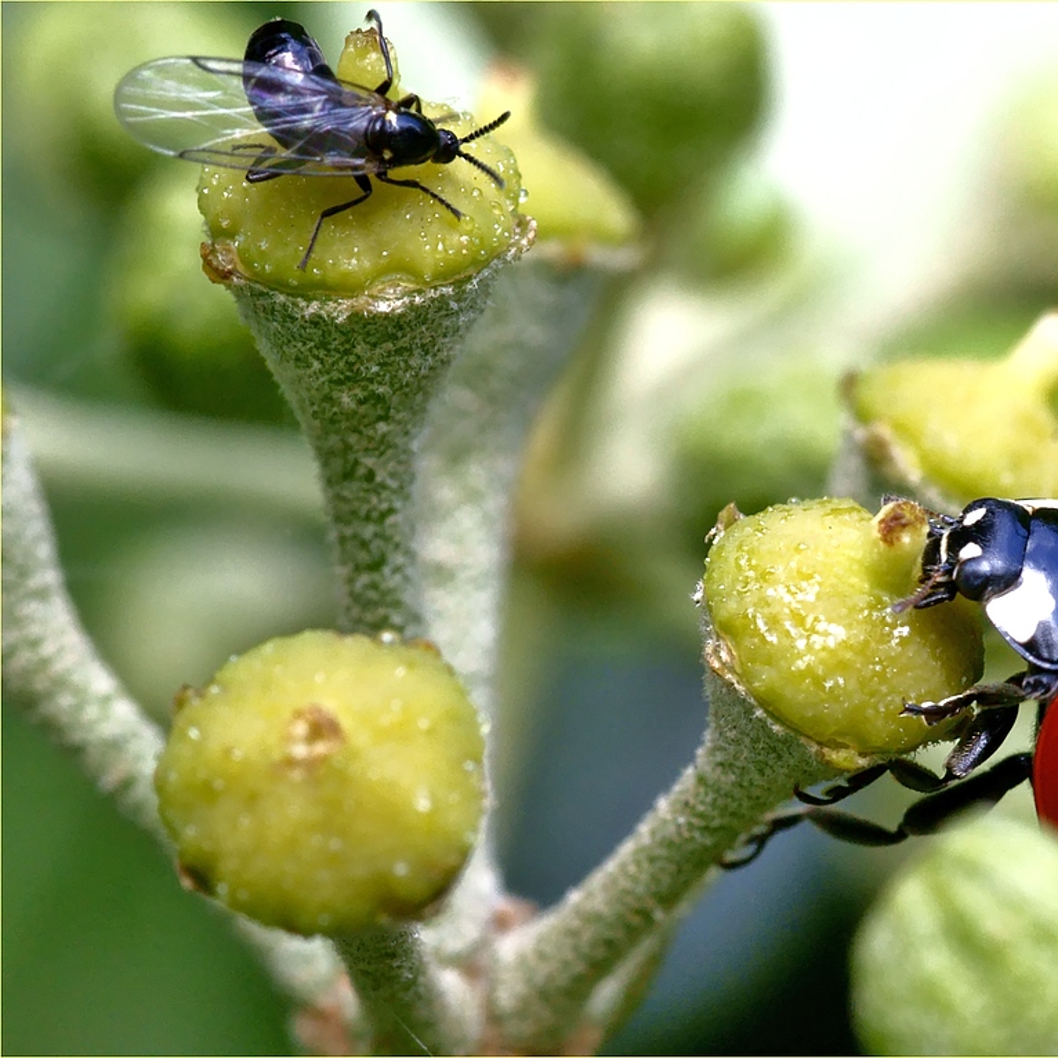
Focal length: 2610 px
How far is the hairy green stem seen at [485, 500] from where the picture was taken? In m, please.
Somewhere near 0.045 m.
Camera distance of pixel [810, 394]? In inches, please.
Close to 2.1 in.
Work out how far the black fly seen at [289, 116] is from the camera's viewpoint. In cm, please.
That's 3.7 cm.
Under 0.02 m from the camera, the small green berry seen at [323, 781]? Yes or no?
No.
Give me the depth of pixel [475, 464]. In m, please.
Estimated at 0.046 m.
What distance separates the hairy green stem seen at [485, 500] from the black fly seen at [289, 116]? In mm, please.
The distance is about 10 mm.
